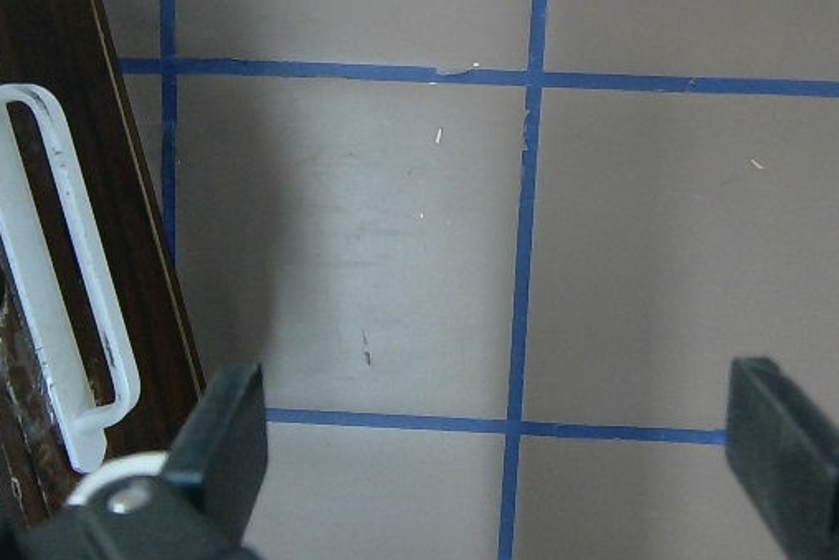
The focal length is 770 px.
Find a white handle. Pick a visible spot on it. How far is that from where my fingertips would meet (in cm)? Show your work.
Where the fingertips would meet: pixel (495, 379), depth ≈ 15.9 cm
White handle: pixel (83, 422), depth ≈ 35.9 cm
Forward = object depth - fingertip depth = 35.9 - 15.9 = 20.0 cm
Right of the fingertips ≈ -17.7 cm
Down from the fingertips ≈ 6.8 cm
Distance = √(forward² + right² + down²) = √(20.0² + (-17.7)² + 6.8²) = 27.6 cm
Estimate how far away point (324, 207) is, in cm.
50.9
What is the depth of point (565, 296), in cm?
51.2
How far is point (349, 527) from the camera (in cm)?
54.2
